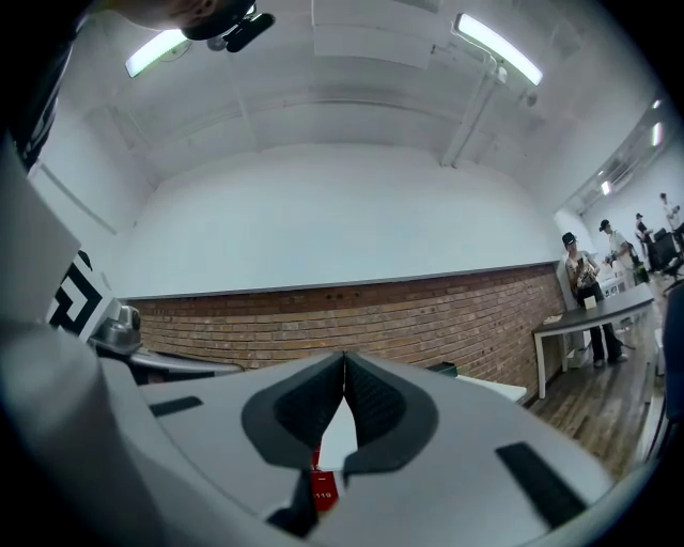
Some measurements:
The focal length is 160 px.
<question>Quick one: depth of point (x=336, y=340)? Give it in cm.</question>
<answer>approximately 98.9 centimeters</answer>
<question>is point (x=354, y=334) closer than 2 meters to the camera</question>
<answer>yes</answer>
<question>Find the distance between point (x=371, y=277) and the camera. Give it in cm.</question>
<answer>approximately 100.7 centimeters</answer>
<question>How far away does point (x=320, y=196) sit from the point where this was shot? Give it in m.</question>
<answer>approximately 1.271 meters</answer>
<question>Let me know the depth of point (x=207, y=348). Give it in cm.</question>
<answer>approximately 90.3 centimeters</answer>
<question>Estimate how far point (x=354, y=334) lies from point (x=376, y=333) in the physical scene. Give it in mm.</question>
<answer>approximately 149 millimeters</answer>
